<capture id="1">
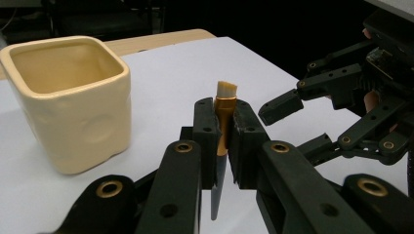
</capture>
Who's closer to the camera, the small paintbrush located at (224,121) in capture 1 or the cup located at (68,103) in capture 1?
Should be the small paintbrush.
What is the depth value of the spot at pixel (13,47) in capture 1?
I'd estimate 17.7 centimetres.
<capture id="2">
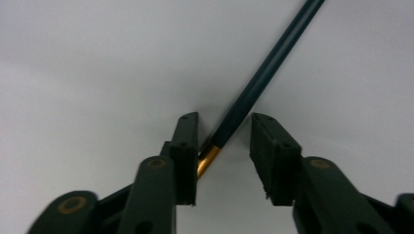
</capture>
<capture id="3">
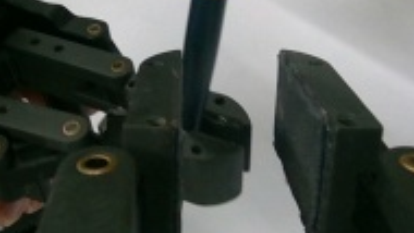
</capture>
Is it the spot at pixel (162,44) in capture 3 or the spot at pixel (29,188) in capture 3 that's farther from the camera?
The spot at pixel (162,44) in capture 3 is deeper.
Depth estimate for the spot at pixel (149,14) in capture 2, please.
It's about 9.0 centimetres away.
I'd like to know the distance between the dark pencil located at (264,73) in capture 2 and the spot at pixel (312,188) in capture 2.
I'd say 5.4 centimetres.
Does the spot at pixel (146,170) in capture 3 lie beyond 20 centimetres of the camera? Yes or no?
no
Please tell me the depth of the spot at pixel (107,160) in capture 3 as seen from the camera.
Around 7.2 centimetres.
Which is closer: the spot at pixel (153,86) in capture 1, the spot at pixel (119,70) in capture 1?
Going with the spot at pixel (119,70) in capture 1.
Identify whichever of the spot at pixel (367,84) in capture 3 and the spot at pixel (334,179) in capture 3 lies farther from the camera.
The spot at pixel (367,84) in capture 3, it's more distant.
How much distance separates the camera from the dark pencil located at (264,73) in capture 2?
I'd say 9.4 centimetres.
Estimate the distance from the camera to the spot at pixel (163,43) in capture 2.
Around 9.3 centimetres.
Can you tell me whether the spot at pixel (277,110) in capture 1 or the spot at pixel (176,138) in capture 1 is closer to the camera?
The spot at pixel (277,110) in capture 1, I think.
